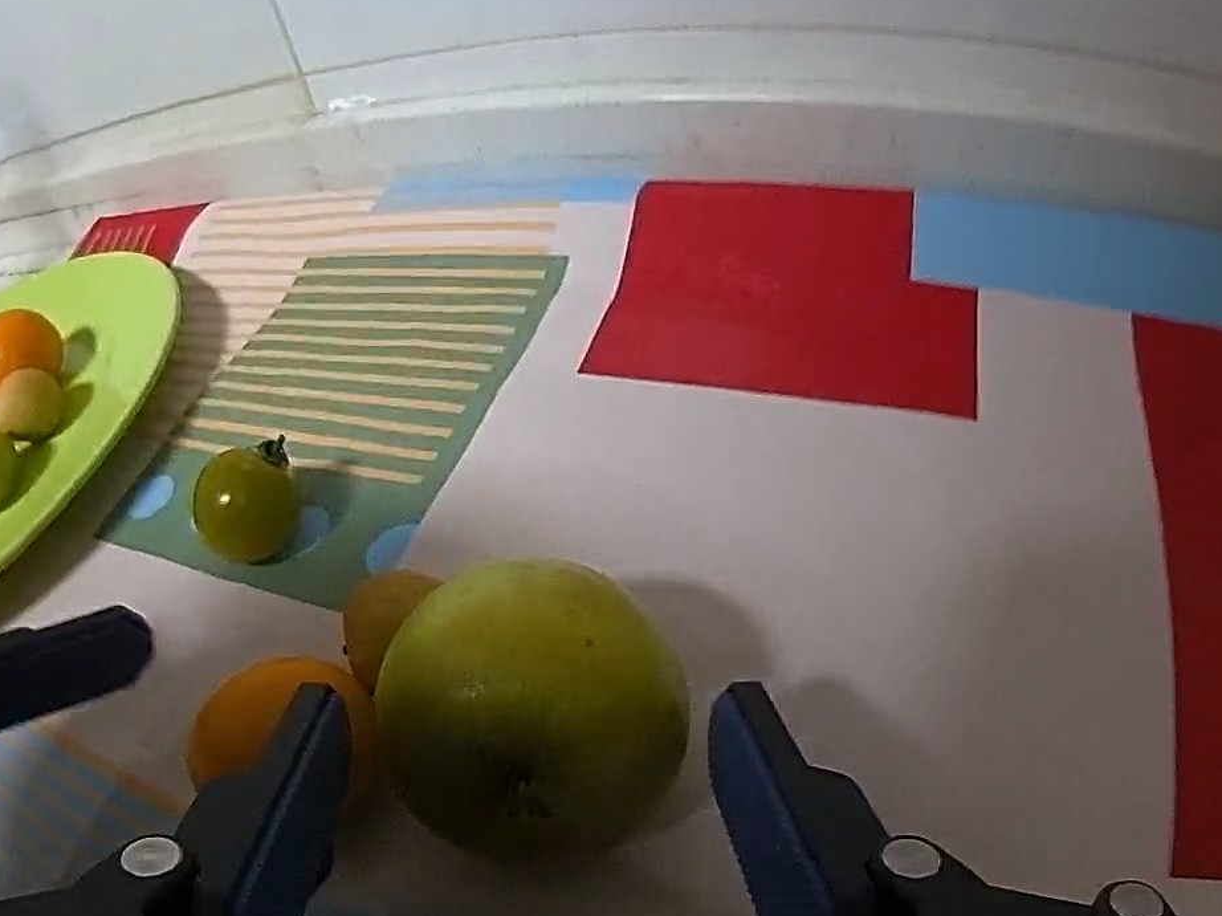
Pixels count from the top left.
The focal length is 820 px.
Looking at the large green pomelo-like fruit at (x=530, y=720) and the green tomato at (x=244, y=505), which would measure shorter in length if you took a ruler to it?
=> the green tomato
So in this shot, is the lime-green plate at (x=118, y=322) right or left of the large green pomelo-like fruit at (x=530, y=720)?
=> left
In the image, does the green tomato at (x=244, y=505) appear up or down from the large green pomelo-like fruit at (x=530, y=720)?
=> up
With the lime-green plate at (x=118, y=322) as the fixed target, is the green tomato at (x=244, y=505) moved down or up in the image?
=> up
